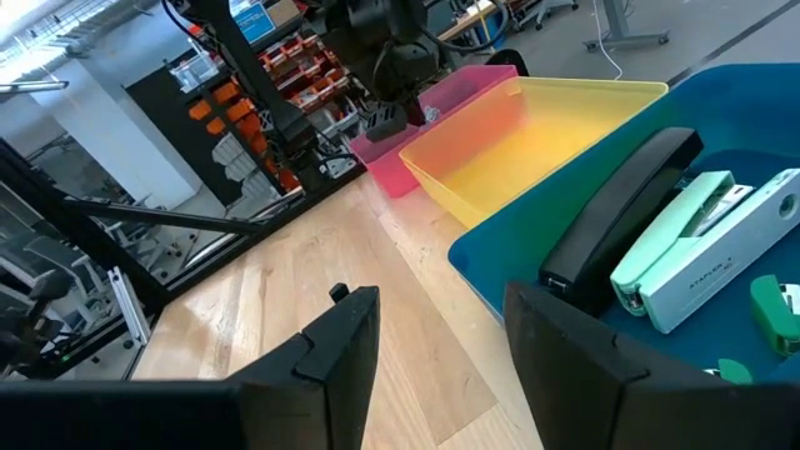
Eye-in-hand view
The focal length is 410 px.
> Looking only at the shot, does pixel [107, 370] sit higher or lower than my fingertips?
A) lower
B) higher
A
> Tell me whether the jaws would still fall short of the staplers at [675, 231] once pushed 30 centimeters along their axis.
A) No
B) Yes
A
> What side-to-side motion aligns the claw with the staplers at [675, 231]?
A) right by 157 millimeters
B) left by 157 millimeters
A
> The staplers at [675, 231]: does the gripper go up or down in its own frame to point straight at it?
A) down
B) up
A
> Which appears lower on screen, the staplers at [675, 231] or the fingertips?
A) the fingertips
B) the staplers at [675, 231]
A
